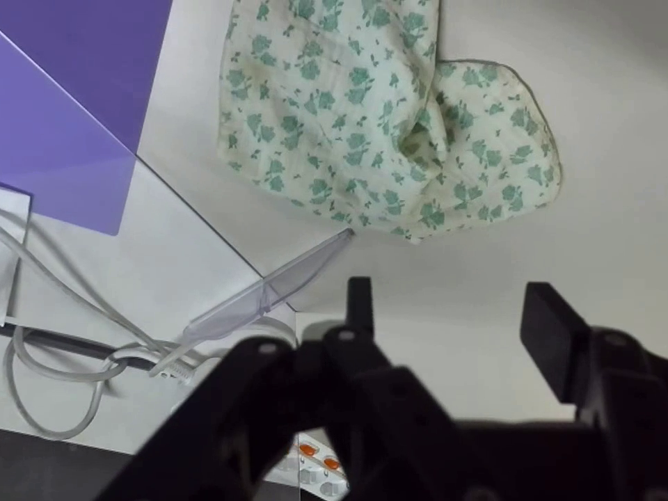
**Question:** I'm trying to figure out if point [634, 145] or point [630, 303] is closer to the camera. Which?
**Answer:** Point [634, 145].

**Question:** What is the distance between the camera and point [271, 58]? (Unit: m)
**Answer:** 0.398 metres.

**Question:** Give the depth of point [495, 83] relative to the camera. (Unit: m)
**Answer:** 0.415 metres.

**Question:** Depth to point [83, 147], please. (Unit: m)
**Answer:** 0.432 metres.

